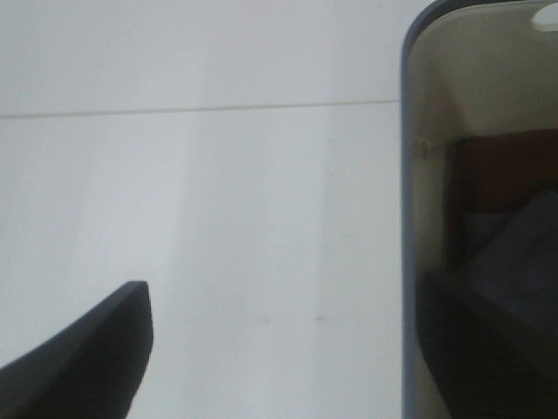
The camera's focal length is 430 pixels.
Prompt: Between the brown cloth near (505,169) and the spot at (50,396), what's the distance? No need to be exact.
Response: 403mm

Prompt: Guess how far the spot at (507,268) is from the lens. No need to be exact.
Response: 359mm

Prompt: If you stretched a string from the spot at (507,268) straight to the spot at (260,374), how long would it be? No need to be exact.
Response: 237mm

Prompt: Can you tell if the brown cloth near (505,169) is more than 700mm away from the camera?
Response: No

Prompt: ok so the spot at (527,179) and the spot at (55,276), which one is further away from the camera in this shot
Response: The spot at (55,276)

Prompt: How far back from the lens is the folded grey-blue towel near (513,252)? No need to be exact.
Response: 362mm

